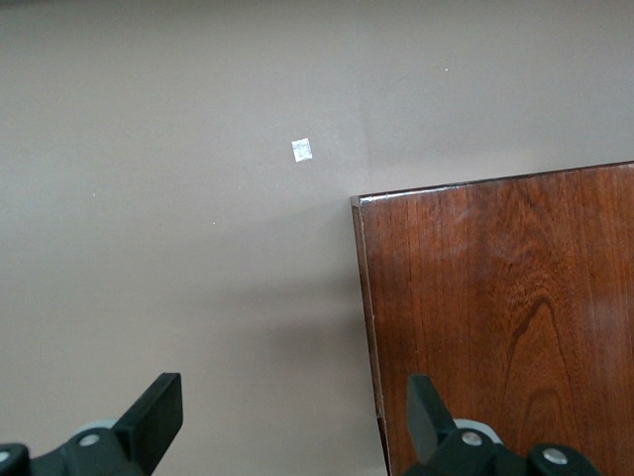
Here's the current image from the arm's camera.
Prompt: Let me know whether point 198,359 is farther from the camera than 1400 millimeters.
Response: no

Prompt: i need the depth for point 160,18
[mm]
Response: roughly 532 millimeters

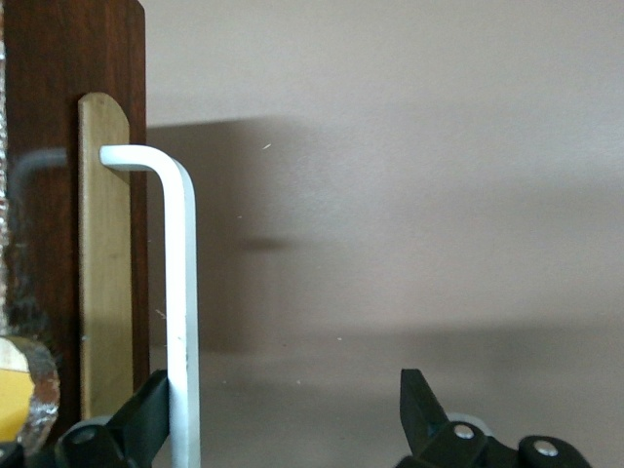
Prompt: Let me know whether point 116,32 is farther from the camera than 73 millimeters.
Response: yes

Prompt: i need the depth for point 375,226
[mm]
Response: roughly 276 millimeters

